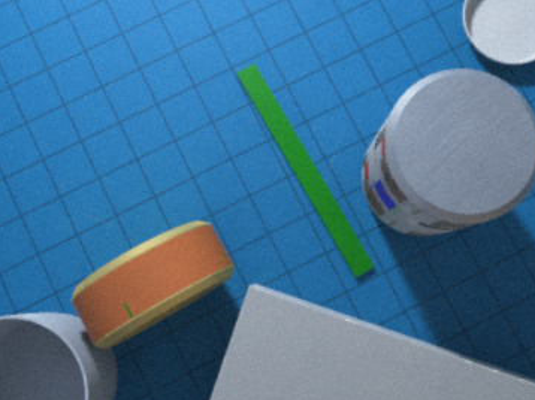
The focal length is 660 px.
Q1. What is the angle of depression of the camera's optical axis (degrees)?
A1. 83 degrees.

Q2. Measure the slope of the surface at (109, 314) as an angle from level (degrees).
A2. 28 degrees.

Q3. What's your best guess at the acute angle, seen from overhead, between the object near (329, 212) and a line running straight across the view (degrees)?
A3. 60 degrees.

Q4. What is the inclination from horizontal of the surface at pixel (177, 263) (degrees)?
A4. 30 degrees.

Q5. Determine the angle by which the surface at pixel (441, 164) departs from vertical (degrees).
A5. 90 degrees.

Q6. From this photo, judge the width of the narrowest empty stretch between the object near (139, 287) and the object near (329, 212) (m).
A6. 0.066 metres.

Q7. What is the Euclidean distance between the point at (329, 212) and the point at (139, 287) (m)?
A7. 0.135 metres.

